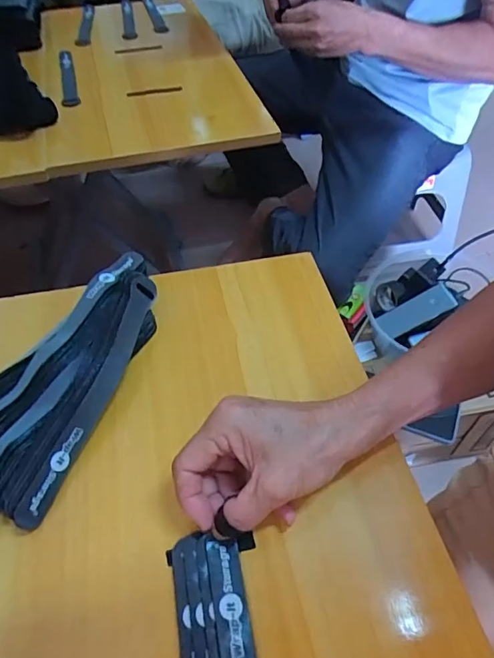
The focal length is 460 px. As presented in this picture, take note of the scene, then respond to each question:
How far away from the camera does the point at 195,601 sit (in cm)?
26.2

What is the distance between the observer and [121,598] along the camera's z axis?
0.868 ft

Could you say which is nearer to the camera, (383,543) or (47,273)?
(383,543)

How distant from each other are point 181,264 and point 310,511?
88.2 cm

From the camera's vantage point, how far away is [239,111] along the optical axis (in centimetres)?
81.8

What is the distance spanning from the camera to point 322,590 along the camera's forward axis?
0.881 feet

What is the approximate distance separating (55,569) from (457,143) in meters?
0.94

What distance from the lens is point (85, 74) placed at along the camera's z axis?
718mm

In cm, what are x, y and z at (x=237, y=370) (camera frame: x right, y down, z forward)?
(-0.7, 3.3, 37.1)

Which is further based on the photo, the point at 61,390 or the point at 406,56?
the point at 406,56

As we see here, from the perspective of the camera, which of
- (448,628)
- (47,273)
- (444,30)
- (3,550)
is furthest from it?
(47,273)

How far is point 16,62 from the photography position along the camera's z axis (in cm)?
64.1

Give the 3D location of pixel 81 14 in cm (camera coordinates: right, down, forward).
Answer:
(-32.5, -61.7, 90.4)

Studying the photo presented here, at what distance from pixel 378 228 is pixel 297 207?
340 mm

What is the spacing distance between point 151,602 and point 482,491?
0.946 feet

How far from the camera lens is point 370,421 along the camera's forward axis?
0.897ft

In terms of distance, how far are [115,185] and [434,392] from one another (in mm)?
842

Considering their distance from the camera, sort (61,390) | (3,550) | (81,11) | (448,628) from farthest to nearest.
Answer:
(81,11)
(61,390)
(3,550)
(448,628)

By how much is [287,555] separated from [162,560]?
76 mm

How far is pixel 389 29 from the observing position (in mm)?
703

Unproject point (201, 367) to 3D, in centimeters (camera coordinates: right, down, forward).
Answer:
(-3.6, 3.1, 36.9)

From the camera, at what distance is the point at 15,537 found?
0.950 feet

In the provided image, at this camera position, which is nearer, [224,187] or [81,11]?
[81,11]
